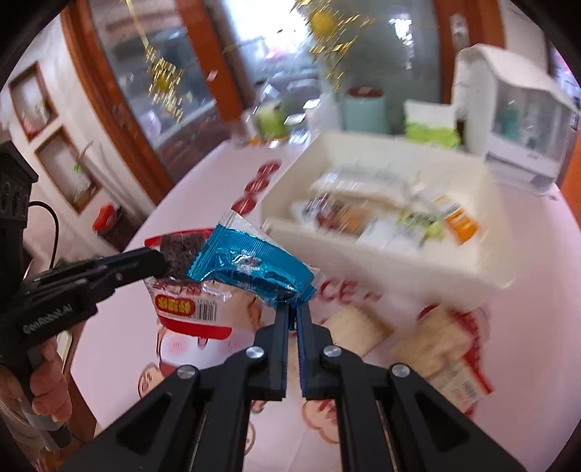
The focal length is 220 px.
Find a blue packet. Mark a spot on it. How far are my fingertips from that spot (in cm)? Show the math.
Where the fingertips would meet: pixel (293, 311), depth ≈ 12.9 cm
Blue packet: pixel (236, 257), depth ≈ 10.8 cm
Forward = object depth - fingertip depth = 10.8 - 12.9 = -2.1 cm
Right of the fingertips ≈ -2.8 cm
Down from the fingertips ≈ -3.2 cm
Distance = √(forward² + right² + down²) = √((-2.1)² + (-2.8)² + (-3.2)²) = 4.7 cm
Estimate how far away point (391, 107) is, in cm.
46.4
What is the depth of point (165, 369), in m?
0.249
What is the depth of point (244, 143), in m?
0.611
